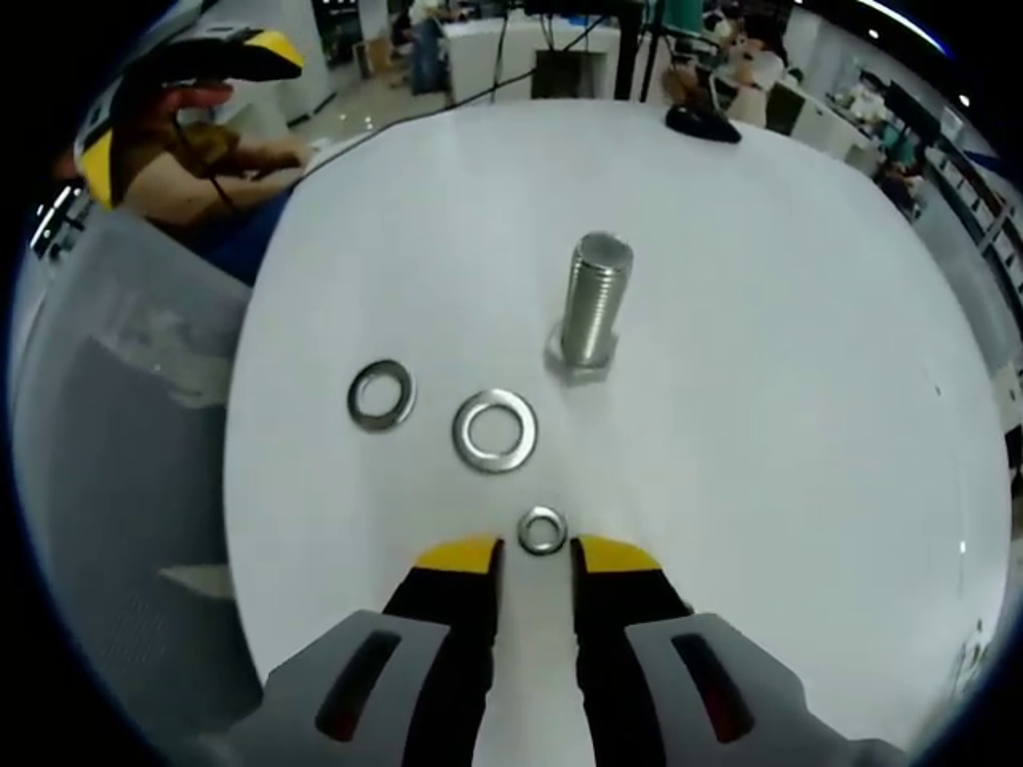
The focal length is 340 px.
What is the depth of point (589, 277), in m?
0.097
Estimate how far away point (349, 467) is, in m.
0.136
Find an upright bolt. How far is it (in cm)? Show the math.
Pixel: (595, 302)
Edges: (566, 295), (619, 306)
Size in the image = √((619 - 566)² + (306 - 295)²) = 54 px
Physical size ≈ 1.8 cm
Depth = focal length · physical size / size in the image = 340 · 1.8 / 54 = 11.3 cm
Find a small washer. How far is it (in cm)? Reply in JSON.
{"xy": [541, 531], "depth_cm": 12.3}
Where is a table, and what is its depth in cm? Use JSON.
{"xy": [800, 400], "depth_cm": 14.1}
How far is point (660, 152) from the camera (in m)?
0.244
